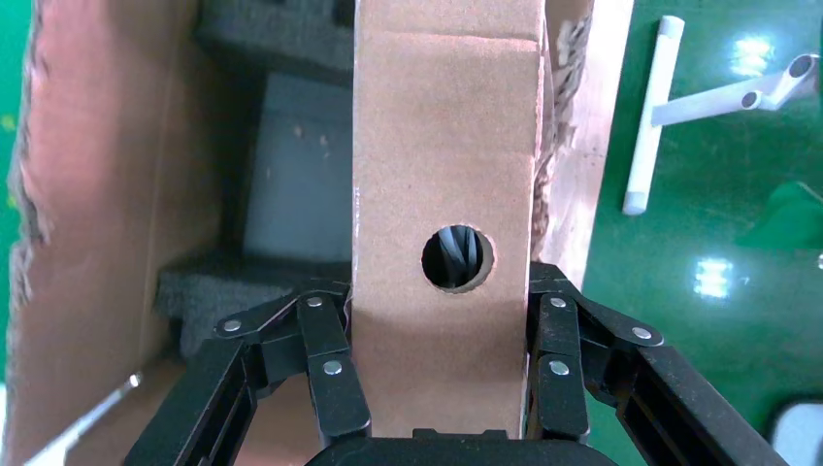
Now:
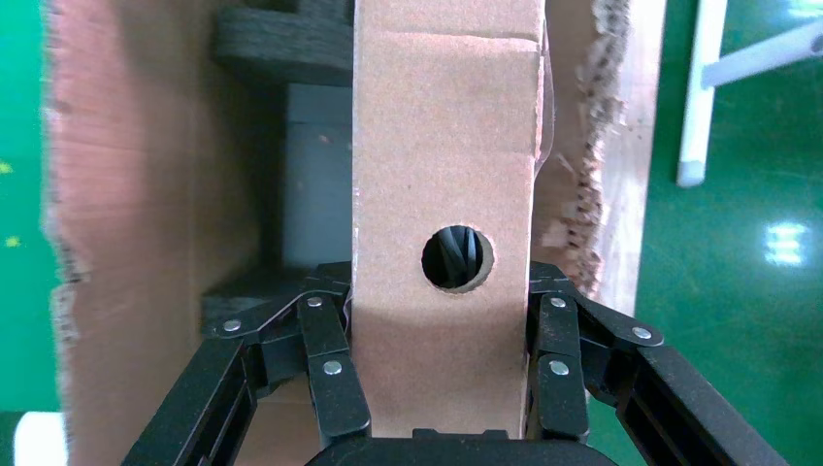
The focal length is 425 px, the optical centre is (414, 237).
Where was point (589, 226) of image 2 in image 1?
[537, 234]
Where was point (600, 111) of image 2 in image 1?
[555, 133]
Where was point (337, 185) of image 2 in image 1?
[305, 176]
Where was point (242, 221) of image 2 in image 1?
[205, 201]
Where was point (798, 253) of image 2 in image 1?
[720, 285]
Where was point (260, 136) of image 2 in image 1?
[233, 119]
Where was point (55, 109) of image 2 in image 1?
[37, 64]
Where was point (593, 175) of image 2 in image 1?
[544, 189]
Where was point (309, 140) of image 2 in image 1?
[281, 129]
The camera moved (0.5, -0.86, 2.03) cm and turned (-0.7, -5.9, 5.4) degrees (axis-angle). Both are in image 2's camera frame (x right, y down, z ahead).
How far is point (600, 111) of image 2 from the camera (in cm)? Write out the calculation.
In image 1: (555, 133)
Lens distortion: small
Corrected for the turn = (555, 133) rotated by (0.7, 5.9, -5.4) degrees = (595, 108)
Parallax in x = 595 - 600 = -5 px, too small to triangulate
Depth by eye ≈ 26.1 cm
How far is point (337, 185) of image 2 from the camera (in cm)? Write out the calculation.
In image 1: (305, 176)
Lens distortion: small
Corrected for the turn = (305, 176) rotated by (0.7, 5.9, -5.4) degrees = (345, 180)
Parallax in x = 345 - 337 = 8 px, too small to triangulate
Depth by eye ≈ 48.0 cm
